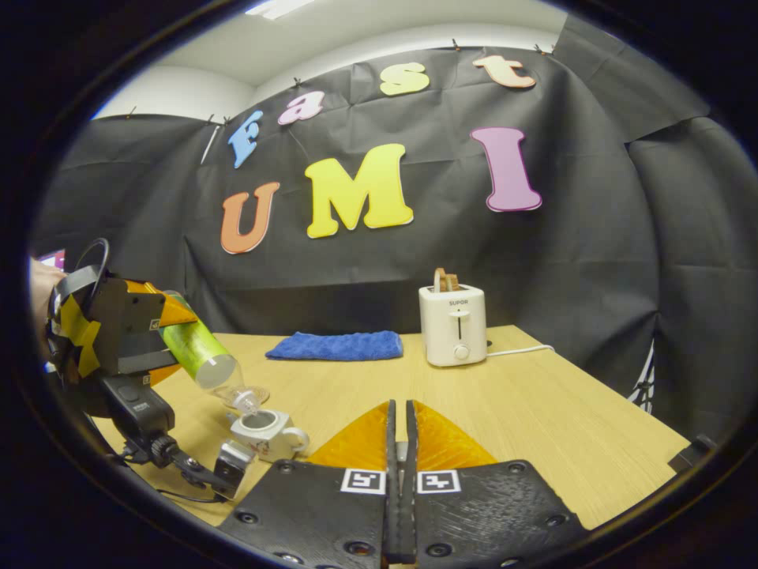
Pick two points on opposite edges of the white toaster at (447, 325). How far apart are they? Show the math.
Real size ≈ 12.7 cm
Edge pixels: (420, 327), (485, 323)
Size in pixels = √((485 - 420)² + (327 - 323)²) = 65 px
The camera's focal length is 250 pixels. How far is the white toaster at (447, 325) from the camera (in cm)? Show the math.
Depth = focal length × real size / size in pixels = 250 × 12.7 / 65 = 48.8 cm
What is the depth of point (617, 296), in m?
0.510
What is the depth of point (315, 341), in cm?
64.1
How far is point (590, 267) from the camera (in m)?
0.546
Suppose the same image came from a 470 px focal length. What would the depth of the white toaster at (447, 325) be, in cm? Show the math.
Depth = focal length × real size / size in pixels = 470 × 12.7 / 65 = 91.8 cm
